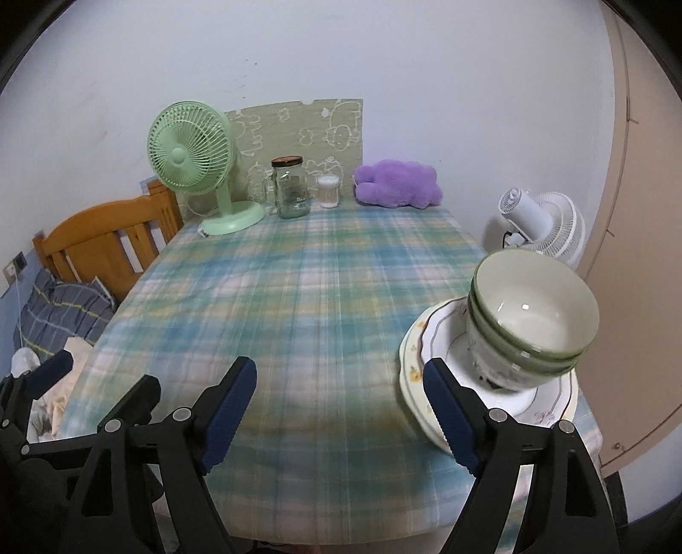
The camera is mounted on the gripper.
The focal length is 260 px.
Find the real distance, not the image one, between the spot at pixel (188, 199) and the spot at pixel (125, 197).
About 25 cm, straight-line.
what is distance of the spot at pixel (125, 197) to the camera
The spot at pixel (125, 197) sits about 60 cm away.
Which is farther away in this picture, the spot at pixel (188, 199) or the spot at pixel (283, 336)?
My answer is the spot at pixel (188, 199).
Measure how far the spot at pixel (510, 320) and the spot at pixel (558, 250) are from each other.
Estimated: 52 cm.
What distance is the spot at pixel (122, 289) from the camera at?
It's 80 cm away.
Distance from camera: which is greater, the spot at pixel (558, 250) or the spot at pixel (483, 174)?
Probably the spot at pixel (483, 174).
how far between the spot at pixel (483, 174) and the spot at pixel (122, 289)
I get 136 cm.
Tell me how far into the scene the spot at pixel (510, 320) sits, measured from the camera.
Around 21 cm.
